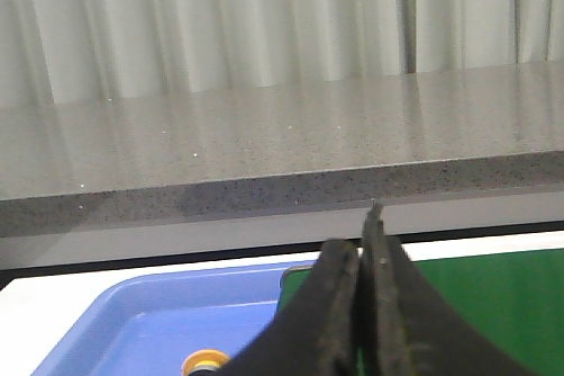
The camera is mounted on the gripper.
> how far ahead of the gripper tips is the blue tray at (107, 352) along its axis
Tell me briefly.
29.2cm forward.
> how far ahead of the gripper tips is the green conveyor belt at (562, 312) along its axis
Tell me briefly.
20.4cm forward.
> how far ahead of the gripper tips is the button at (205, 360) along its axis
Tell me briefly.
23.5cm forward.
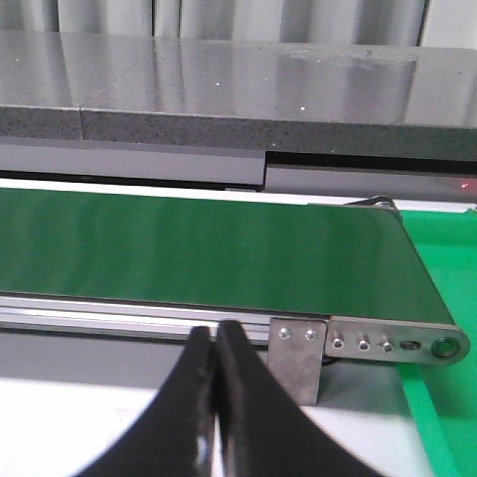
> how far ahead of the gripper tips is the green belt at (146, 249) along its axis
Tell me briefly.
22.4cm forward.
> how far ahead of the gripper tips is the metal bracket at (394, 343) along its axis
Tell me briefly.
14.0cm forward.
